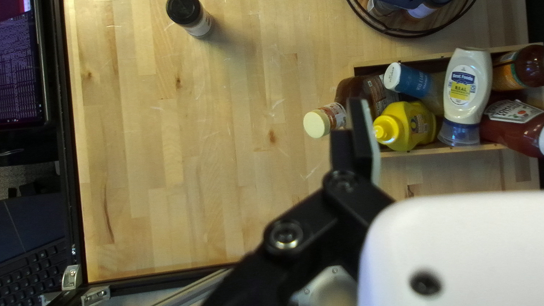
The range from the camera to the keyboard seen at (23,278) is 74.6 cm.
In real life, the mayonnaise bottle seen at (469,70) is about 13.8 cm long.
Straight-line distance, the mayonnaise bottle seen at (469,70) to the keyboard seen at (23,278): 91.4 cm.
